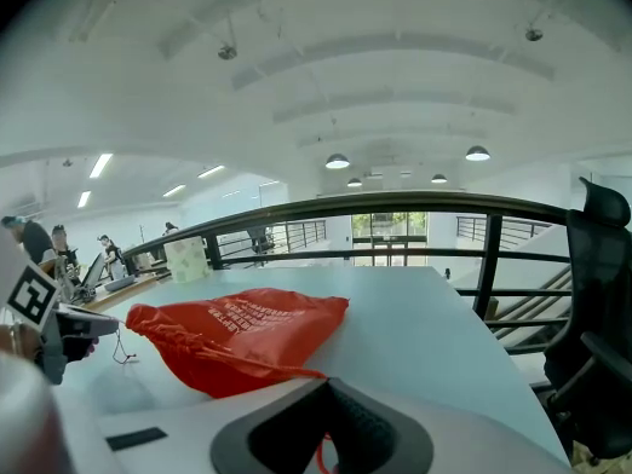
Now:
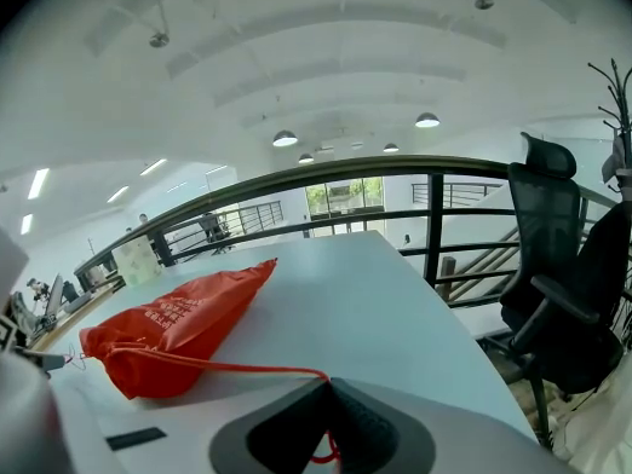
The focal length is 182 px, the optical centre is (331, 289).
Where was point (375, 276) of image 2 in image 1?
[440, 322]
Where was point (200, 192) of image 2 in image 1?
[254, 203]
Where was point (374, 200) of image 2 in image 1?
[417, 229]
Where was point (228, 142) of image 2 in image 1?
[283, 158]
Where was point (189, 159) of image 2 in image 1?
[245, 169]
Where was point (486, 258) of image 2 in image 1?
[524, 305]
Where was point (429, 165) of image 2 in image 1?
[487, 205]
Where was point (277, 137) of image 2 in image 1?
[330, 159]
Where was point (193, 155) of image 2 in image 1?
[249, 166]
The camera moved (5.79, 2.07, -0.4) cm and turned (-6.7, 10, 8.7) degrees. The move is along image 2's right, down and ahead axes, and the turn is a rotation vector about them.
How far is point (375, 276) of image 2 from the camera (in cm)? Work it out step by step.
Same point in image 1: (440, 322)
Lens distortion: too large to triangulate
Depth by eye ≈ 31.6 cm
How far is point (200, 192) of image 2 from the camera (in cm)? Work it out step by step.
Same point in image 1: (254, 203)
Lens distortion: too large to triangulate
Depth by eye ≈ 423.8 cm
